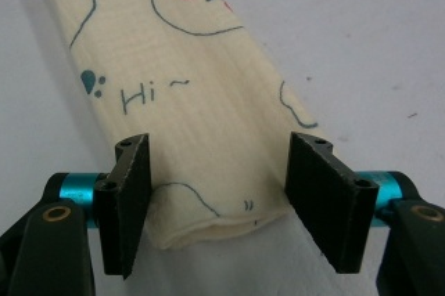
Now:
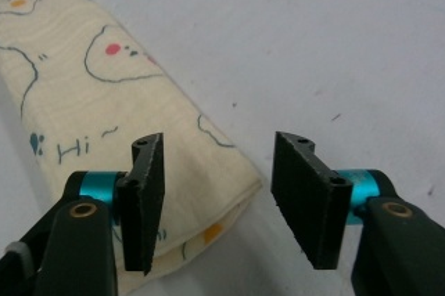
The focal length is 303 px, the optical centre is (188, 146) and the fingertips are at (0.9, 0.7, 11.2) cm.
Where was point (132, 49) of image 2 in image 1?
out of view
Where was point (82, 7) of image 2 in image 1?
out of view
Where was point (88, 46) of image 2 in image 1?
out of view
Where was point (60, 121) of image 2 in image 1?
[122, 61]
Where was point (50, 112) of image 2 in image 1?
[112, 50]
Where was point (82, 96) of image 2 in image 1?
[147, 36]
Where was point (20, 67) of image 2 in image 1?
out of view
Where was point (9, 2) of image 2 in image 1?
out of view
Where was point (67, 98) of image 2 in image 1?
[129, 36]
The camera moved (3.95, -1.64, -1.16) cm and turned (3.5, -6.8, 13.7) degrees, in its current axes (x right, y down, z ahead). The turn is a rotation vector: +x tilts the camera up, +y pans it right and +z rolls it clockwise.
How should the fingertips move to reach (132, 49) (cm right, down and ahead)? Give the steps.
Same point in image 1: out of view, so can't triangulate
Depth: about 15.0 cm
Right of the camera = (x - centre x) * depth / focal length = (132 - 188) * 15.0 / 303 = -2.8 cm
Down from the camera = (y - centre y) * depth / focal length = (49 - 146) * 15.0 / 303 = -4.8 cm
From the fingertips = (right, down, depth) - fingertips = (-2.8, -4.8, 15.0) - (0.9, 0.7, 11.2) = (-3.7, -5.5, 3.8) cm
Between the fingers? no
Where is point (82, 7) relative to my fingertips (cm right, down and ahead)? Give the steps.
Same point in image 1: out of view, so can't triangulate
Depth: about 18.1 cm
Right of the camera = (x - centre x) * depth / focal length = (82 - 188) * 18.1 / 303 = -6.3 cm
Down from the camera = (y - centre y) * depth / focal length = (7 - 146) * 18.1 / 303 = -8.3 cm
From the fingertips = (right, down, depth) - fingertips = (-6.3, -8.3, 18.1) - (0.9, 0.7, 11.2) = (-7.2, -9.0, 6.9) cm
Between the fingers? no
